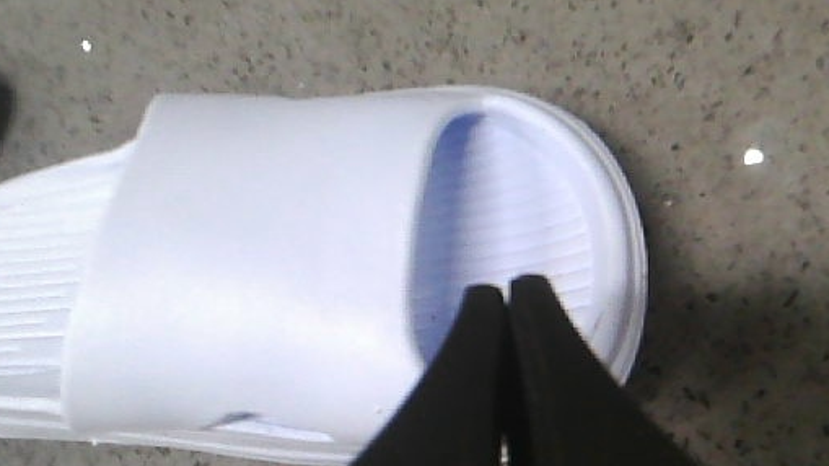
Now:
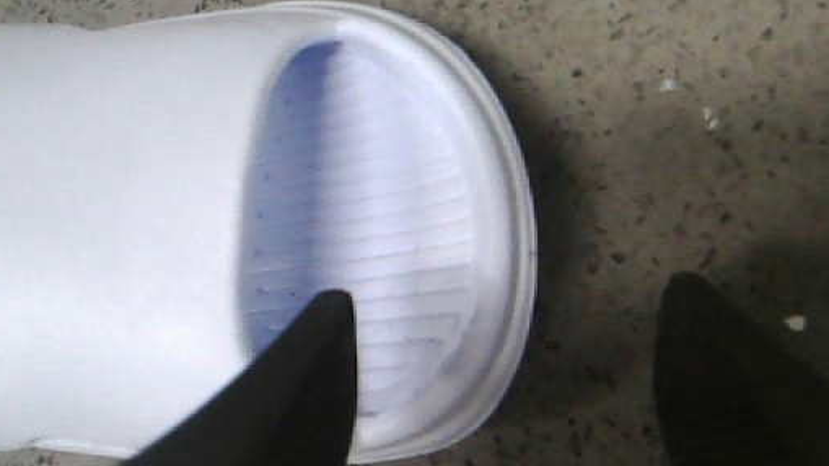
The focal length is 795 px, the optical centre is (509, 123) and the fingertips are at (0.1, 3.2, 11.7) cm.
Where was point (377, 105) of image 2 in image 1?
[511, 164]
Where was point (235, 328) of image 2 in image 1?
[405, 329]
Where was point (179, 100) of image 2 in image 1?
[364, 152]
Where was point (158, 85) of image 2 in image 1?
[348, 141]
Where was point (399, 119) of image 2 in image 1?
[530, 175]
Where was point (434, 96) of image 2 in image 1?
[562, 154]
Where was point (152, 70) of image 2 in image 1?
[342, 130]
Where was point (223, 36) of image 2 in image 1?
[396, 106]
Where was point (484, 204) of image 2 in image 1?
[603, 237]
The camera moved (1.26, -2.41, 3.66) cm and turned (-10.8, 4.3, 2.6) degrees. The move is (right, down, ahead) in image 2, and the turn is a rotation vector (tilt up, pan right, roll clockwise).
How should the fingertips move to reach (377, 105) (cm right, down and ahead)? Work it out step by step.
Same point in image 1: (511, 164)
Lens distortion: small
Without the rotation = (511, 164) rotated by (10.8, -4.3, -2.6) degrees = (449, 15)
Shift in y = 15 - 105 = -90 px
Pixels from centre = 15 - 123 = -108 px
Depth = (focal length * move down - pixels from centre * move ahead) / shift = (795 * (-2.41) - (-108) * 3.66) / (-90) = (-1915.95 - (-395.28)) / (-90) = -1520.67 / (-90) = 16.9 cm
Right of the camera = (x - centre x) * depth / focal length = (377 - 509) * 16.9 / 795 = -2.8 cm
Down from the camera = (y - centre y) * depth / focal length = (105 - 123) * 16.9 / 795 = -0.4 cm
From the fingertips = (right, down, depth) - fingertips = (-2.8, -0.4, 16.9) - (0.1, 3.2, 11.7) = (-2.9, -3.6, 5.2) cm
Would closing now pinch that exact spot? no
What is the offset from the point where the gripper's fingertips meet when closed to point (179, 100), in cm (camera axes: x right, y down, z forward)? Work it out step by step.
Same point in image 1: (364, 152)
Lens distortion: small
Without the rotation = (364, 152) rotated by (10.8, -4.3, -2.6) degrees = (297, 9)
Shift in x = 297 - 179 = 118 px
Pixels from centre = 297 - 509 = -212 px
Depth = (focal length * move right - pixels from centre * move ahead) / shift = (795 * 1.26 - (-212) * 3.66) / 118 = (1001.7 - (-775.92)) / 118 = 1777.62 / 118 = 15.1 cm
Right of the camera = (x - centre x) * depth / focal length = (179 - 509) * 15.1 / 795 = -6.3 cm
Down from the camera = (y - centre y) * depth / focal length = (100 - 123) * 15.1 / 795 = -0.4 cm
From the fingertips = (right, down, depth) - fingertips = (-6.3, -0.4, 15.1) - (0.1, 3.2, 11.7) = (-6.4, -3.6, 3.4) cm
Would closing now pinch that exact spot? no
